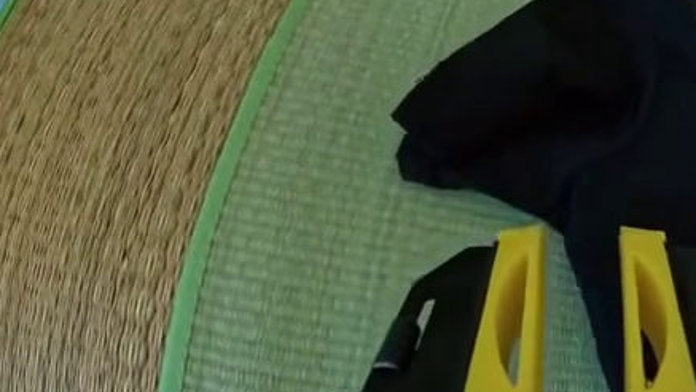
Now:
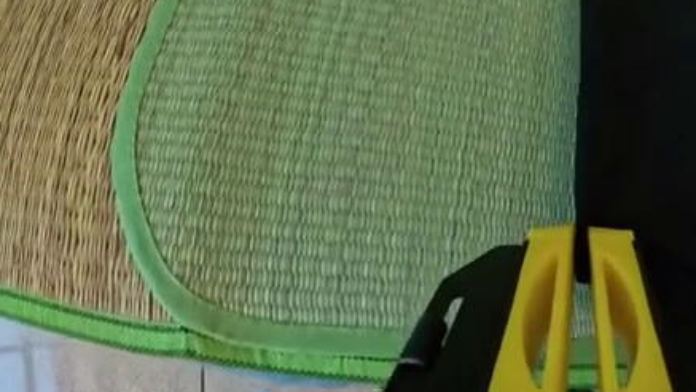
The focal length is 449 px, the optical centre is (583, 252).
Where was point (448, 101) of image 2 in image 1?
out of view
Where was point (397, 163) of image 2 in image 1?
out of view
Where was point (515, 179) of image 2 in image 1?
out of view
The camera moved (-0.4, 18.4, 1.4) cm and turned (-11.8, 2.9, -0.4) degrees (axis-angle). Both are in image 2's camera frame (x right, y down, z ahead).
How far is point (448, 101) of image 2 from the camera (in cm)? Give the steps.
Match in image 1: out of view, so can't triangulate
Estimated depth: about 24.0 cm
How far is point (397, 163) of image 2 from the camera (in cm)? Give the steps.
Match in image 1: out of view, so can't triangulate
Estimated depth: about 22.6 cm
